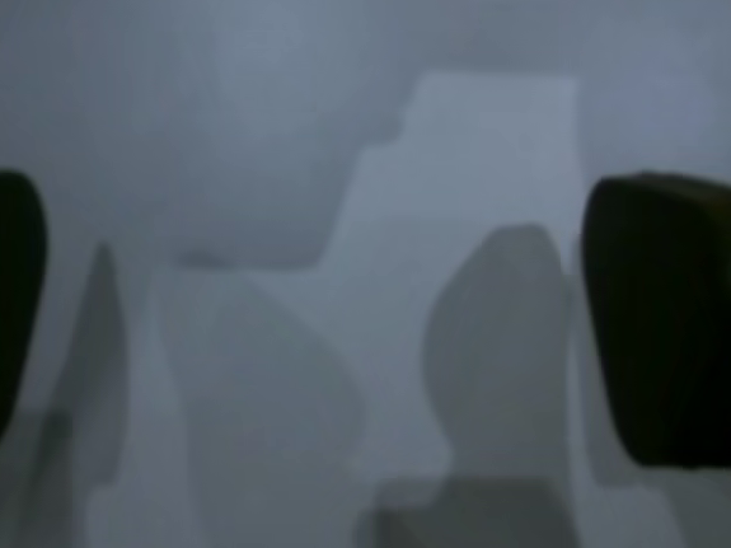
Q: Tell me the distance between the camera and point (328, 132). In cm, please. Number only.
A: 13.9
Q: What's the distance to point (286, 204) from the camera position? In cm, please. Number only.
A: 13.9
Q: distance from camera to point (300, 120)? In cm, please. Number only.
A: 13.9
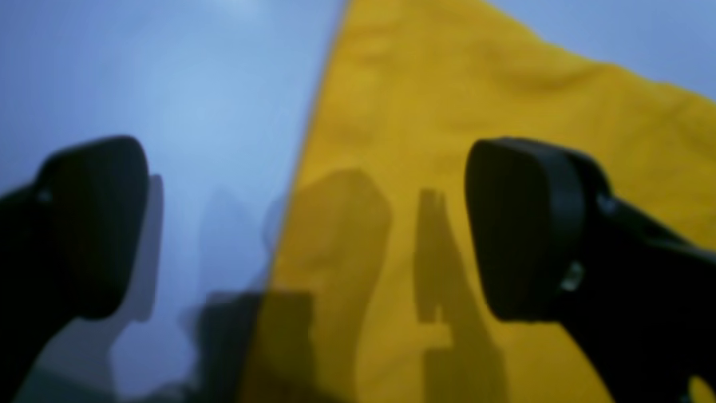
Q: Tell me the distance between the camera and point (199, 384). In cm, please. Number only.
A: 13.3
Q: What's the distance to point (219, 209) from the camera position? In cm, please. Number only.
A: 13.8
Q: distance from camera to point (474, 393)? In cm, please. Number only.
A: 15.8
